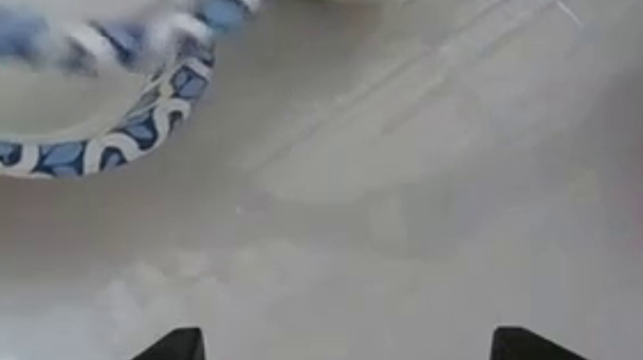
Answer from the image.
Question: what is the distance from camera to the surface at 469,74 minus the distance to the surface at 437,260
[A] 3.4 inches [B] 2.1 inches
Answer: A

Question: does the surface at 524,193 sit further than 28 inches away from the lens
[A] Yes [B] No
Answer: B

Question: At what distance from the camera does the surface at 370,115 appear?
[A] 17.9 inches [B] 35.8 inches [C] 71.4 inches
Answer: A

